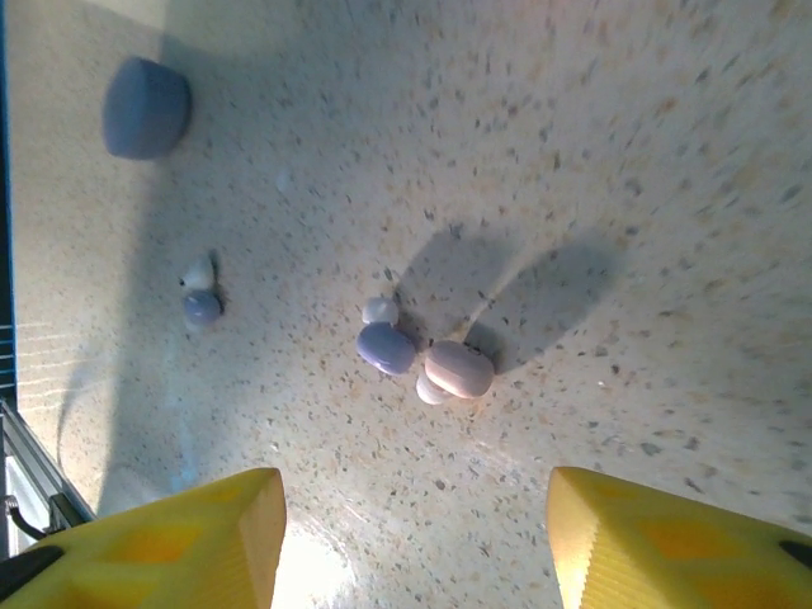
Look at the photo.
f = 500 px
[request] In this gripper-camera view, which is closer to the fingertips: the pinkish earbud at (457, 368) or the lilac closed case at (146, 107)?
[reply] pinkish earbud
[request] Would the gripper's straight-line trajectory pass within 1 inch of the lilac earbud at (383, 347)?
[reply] Yes.
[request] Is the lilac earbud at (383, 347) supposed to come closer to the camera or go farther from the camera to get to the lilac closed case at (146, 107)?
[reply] farther
